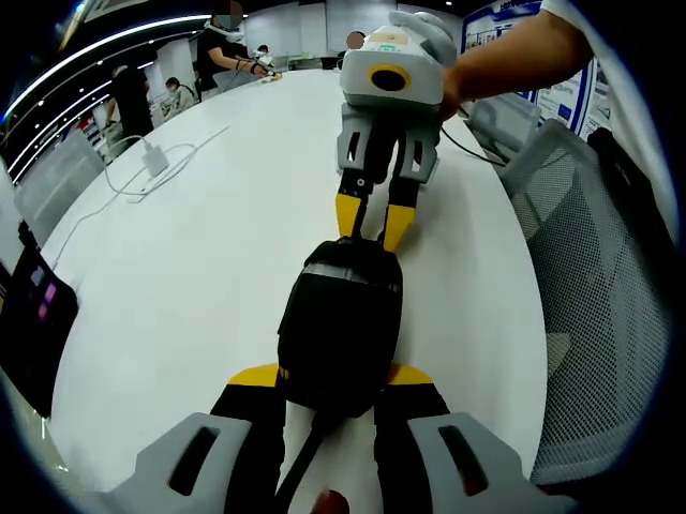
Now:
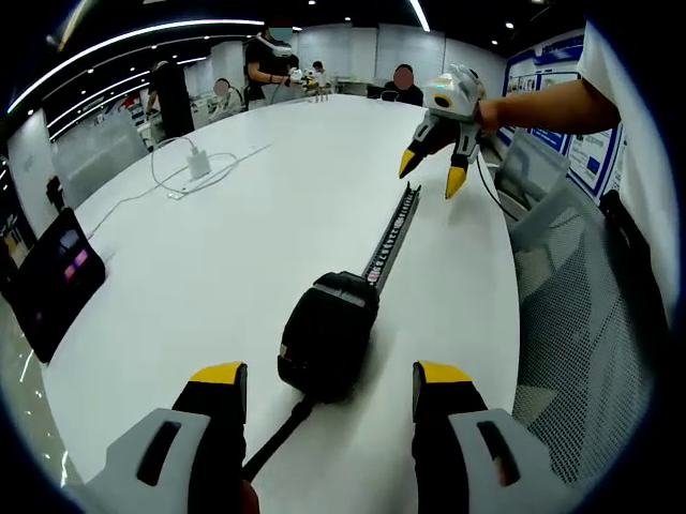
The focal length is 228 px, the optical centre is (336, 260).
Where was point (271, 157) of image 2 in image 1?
[231, 138]
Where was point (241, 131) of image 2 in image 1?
[197, 120]
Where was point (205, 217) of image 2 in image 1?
[168, 215]
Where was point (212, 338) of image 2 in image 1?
[197, 354]
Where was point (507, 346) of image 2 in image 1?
[526, 299]
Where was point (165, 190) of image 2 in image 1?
[125, 196]
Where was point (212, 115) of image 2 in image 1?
[167, 116]
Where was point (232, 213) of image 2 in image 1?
[196, 203]
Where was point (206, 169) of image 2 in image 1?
[164, 164]
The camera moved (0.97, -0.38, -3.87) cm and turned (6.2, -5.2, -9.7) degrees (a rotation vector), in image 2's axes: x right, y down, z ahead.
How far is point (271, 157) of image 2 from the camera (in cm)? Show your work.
Match in image 1: (231, 138)
Lens distortion: too large to triangulate
Depth ≈ 46.6 cm
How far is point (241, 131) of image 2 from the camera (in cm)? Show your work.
Match in image 1: (197, 120)
Lens distortion: too large to triangulate
Depth ≈ 67.0 cm
